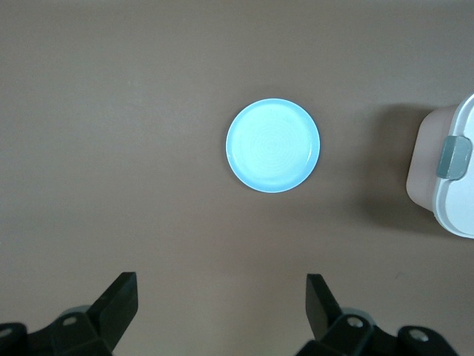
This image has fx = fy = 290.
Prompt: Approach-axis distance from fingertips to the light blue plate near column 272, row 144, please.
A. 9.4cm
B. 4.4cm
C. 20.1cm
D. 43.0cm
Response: D

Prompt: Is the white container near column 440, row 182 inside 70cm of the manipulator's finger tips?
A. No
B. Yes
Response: B

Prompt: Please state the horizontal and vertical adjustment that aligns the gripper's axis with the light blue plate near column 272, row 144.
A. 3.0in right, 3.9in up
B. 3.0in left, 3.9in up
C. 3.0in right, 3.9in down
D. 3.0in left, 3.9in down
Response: A

